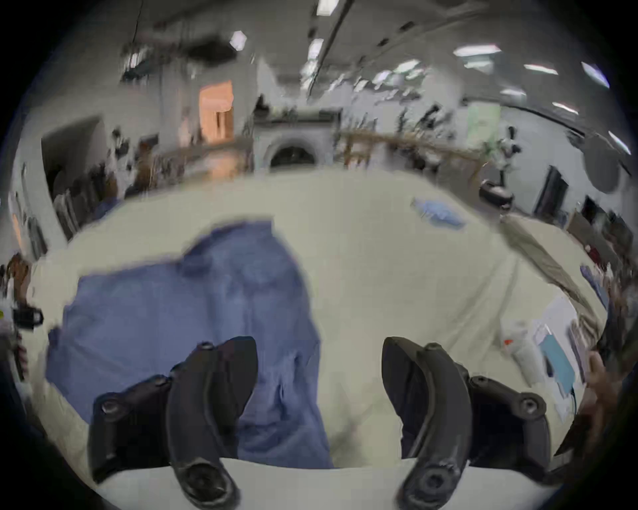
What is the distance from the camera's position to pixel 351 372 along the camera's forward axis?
18.0 cm

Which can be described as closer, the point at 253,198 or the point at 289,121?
the point at 253,198

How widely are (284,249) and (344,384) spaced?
23.2 centimetres

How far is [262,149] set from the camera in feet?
3.785

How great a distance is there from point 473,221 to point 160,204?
117.9 cm

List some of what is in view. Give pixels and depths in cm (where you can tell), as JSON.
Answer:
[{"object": "phone", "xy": [553, 355]}, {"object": "shirt", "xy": [172, 317], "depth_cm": 20.8}]

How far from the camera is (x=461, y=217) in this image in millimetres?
493

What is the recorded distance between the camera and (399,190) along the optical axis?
0.632 metres

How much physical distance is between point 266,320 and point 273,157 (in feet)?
4.268

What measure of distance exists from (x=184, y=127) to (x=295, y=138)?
5.643 metres

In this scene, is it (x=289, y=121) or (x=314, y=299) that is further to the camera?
(x=289, y=121)

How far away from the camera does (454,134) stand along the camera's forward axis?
274.7 centimetres

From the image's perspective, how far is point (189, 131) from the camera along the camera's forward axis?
4.177 m

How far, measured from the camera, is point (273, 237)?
34.6 cm

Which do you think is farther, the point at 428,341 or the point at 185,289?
the point at 185,289

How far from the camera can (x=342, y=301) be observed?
257mm

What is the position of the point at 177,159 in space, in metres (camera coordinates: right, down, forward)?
(-1.152, -0.785, 1.130)

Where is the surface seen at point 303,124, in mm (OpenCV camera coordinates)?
(-101, -881, 1071)
